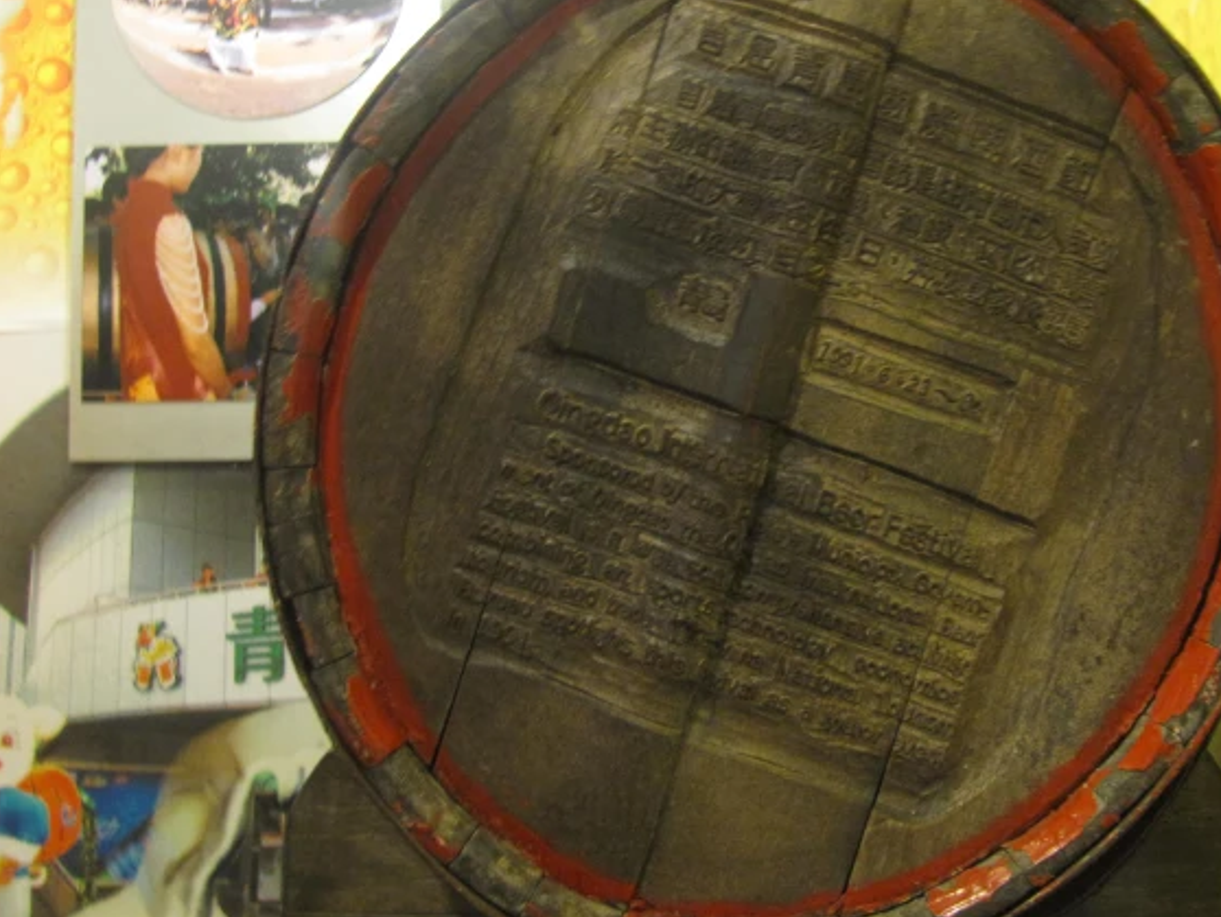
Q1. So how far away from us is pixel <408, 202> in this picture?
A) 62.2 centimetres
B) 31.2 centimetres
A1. A) 62.2 centimetres

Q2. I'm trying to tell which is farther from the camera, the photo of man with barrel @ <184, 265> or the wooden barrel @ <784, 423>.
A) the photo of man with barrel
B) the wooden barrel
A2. A) the photo of man with barrel

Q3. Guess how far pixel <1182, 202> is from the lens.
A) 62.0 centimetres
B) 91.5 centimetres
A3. A) 62.0 centimetres

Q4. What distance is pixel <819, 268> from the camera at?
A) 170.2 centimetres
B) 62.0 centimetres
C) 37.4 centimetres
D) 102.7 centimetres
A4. B) 62.0 centimetres

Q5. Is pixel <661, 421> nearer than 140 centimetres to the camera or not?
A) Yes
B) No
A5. A) Yes

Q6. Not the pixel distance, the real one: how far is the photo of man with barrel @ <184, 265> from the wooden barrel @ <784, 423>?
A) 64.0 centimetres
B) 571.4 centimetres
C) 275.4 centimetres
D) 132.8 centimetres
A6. A) 64.0 centimetres

